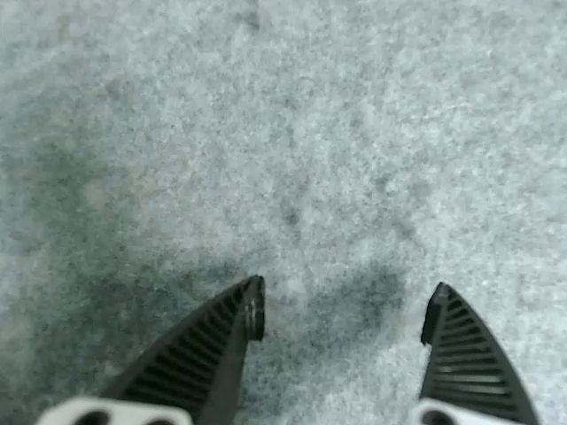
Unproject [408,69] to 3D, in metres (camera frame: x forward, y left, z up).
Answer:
(0.146, -0.042, 0.052)

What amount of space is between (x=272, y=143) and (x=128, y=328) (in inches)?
3.24

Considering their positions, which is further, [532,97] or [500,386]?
[532,97]

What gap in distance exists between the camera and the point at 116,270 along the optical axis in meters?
0.143

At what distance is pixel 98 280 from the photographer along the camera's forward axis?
5.62 inches

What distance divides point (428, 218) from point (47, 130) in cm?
14.5

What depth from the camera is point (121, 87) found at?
0.154 meters

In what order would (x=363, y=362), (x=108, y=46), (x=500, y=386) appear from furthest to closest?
(x=108, y=46) > (x=363, y=362) > (x=500, y=386)

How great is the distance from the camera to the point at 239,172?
145 mm

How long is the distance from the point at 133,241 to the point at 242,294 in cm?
5.5

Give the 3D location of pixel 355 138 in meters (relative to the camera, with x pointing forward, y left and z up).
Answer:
(0.144, -0.022, 0.027)

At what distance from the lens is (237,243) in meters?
0.141

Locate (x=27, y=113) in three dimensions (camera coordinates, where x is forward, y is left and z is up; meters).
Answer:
(0.155, 0.104, 0.038)

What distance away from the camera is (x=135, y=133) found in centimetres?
15.1

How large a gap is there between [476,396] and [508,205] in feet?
0.247

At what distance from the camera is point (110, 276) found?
0.143 m

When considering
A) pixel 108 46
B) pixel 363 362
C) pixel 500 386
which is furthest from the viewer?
pixel 108 46

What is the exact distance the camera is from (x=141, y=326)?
0.139m

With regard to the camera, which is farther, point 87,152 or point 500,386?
point 87,152

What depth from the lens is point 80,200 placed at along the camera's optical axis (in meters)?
0.148

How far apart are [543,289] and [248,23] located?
0.142 metres

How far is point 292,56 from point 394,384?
12.1cm

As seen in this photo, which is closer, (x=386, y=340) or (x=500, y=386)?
(x=500, y=386)
